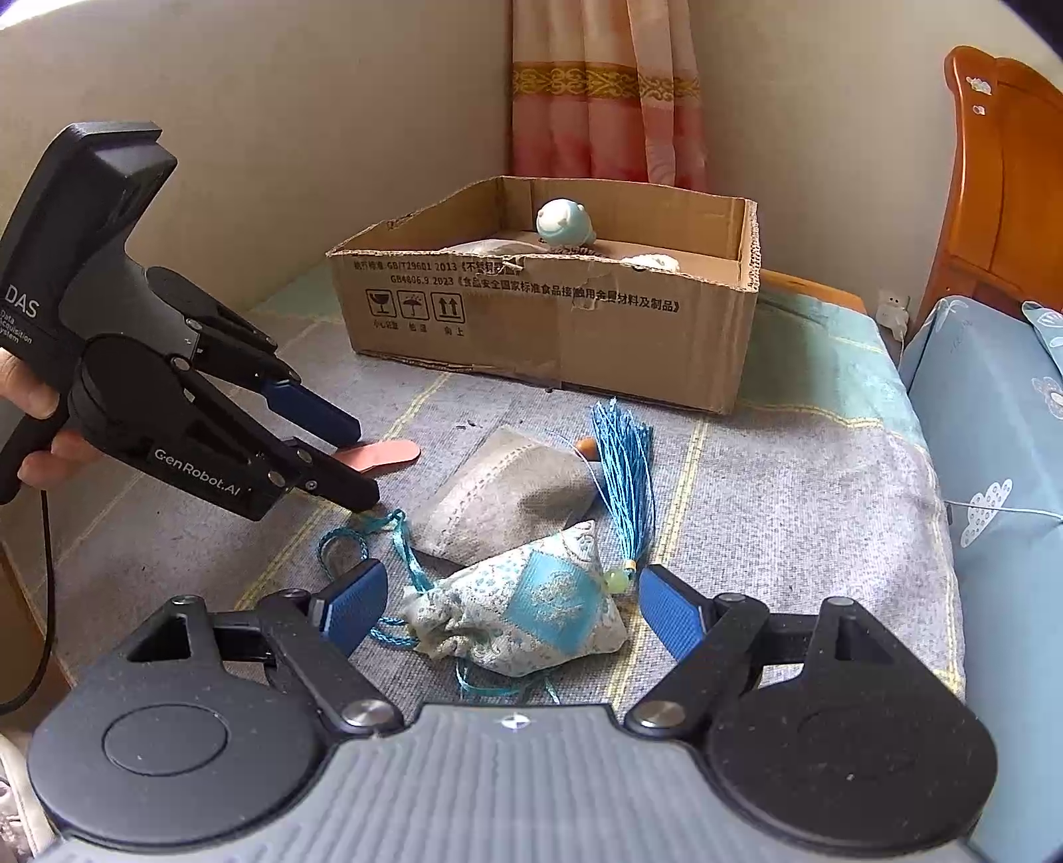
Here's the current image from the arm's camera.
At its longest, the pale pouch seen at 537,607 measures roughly 64 millimeters.
